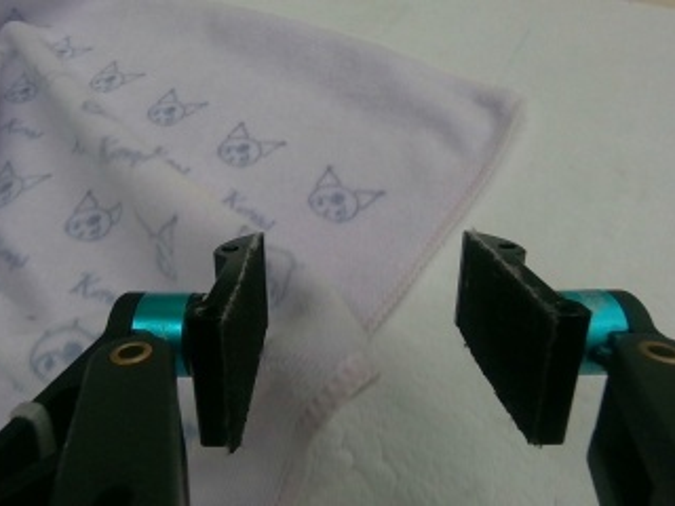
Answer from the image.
Relative to the camera, the spot at column 418, row 62 sits at a depth of 23.8 cm.
Relative to the camera, the spot at column 296, row 388 sits at a depth of 13.8 cm.
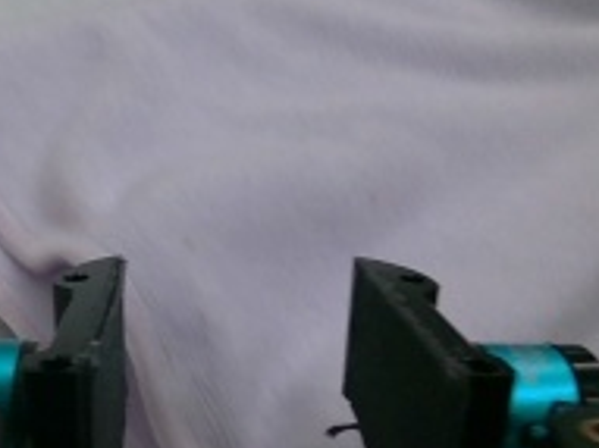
Relative to the camera, the spot at column 17, row 314 sits at a depth of 13.1 cm.
Relative to the camera, the spot at column 299, row 145 sits at a depth of 20.4 cm.
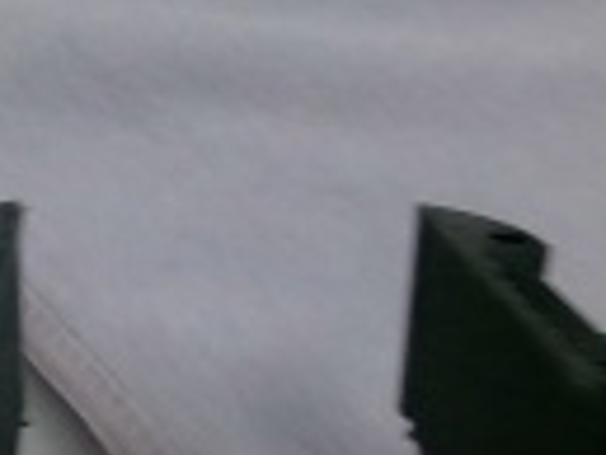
Relative to the camera, the spot at column 509, row 138 sits at a depth of 20.4 cm.
Relative to the camera, the spot at column 500, row 288 sits at a depth of 9.0 cm.
